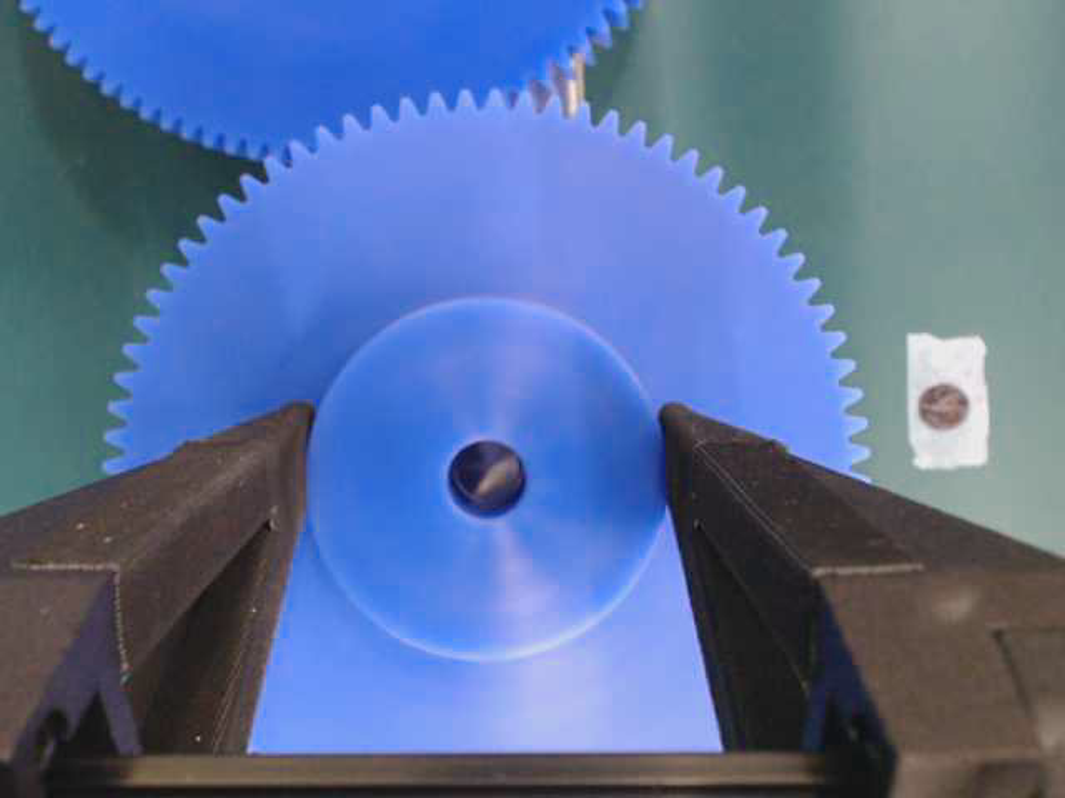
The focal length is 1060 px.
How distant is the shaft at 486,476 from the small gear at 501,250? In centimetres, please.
approx. 3.5 cm
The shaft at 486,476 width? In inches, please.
approx. 0.4 in
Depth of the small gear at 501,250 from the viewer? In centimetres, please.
approx. 16.4 cm
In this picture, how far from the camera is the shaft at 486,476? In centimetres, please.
approx. 15.6 cm
